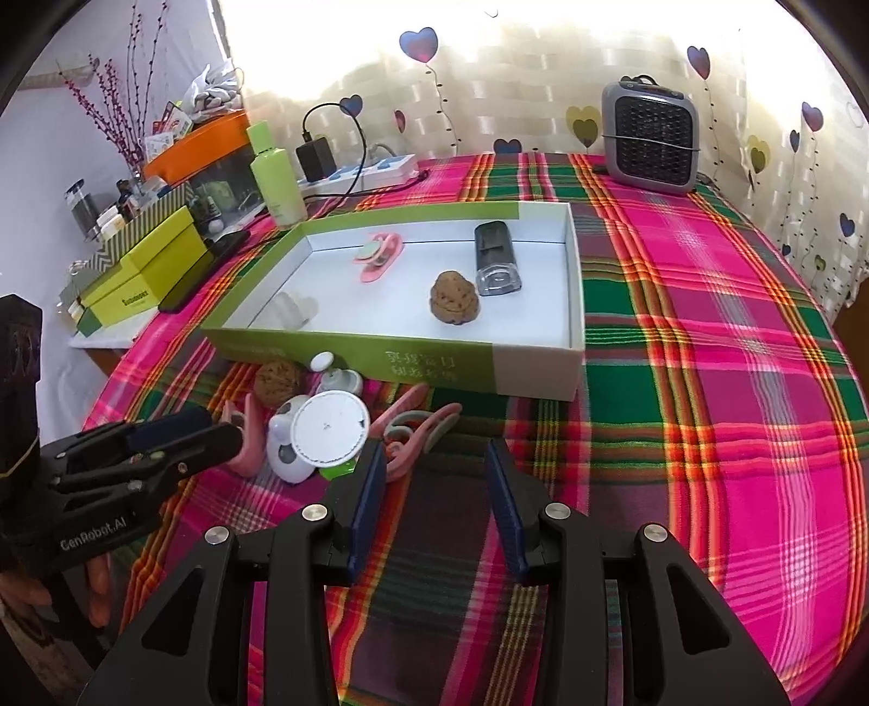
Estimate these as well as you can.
Q: Depth to the walnut at pixel <454, 302>, please. Spell it out.
A: One hundred seventy-seven millimetres
Q: For the walnut at pixel <454, 302>, is its width over 40 millimetres?
A: No
Q: Seen from the camera, which is farther off, the grey heater at pixel <650, 123> or the box at pixel <523, 346>?
A: The grey heater
